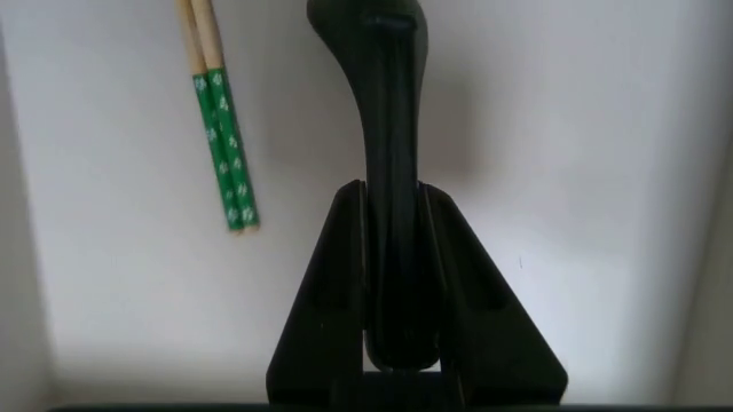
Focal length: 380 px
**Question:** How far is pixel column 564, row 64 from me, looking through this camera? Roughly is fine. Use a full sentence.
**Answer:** The distance from the camera to pixel column 564, row 64 is 7 in.

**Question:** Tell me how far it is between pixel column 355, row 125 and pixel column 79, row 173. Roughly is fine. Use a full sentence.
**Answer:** As the crow flies, pixel column 355, row 125 to pixel column 79, row 173 is 6 in.

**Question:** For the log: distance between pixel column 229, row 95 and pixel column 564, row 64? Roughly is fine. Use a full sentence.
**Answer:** The 3D distance between pixel column 229, row 95 and pixel column 564, row 64 comes to 6 in.

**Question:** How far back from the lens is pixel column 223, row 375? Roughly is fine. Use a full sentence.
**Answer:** Pixel column 223, row 375 lies at roughly 8 in from the camera.

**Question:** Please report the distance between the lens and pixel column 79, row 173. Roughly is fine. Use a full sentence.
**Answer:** The camera is separated from pixel column 79, row 173 by 7 in.

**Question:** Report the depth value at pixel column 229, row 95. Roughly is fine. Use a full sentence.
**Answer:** From where the picture was taken, pixel column 229, row 95 is about 7 in away.

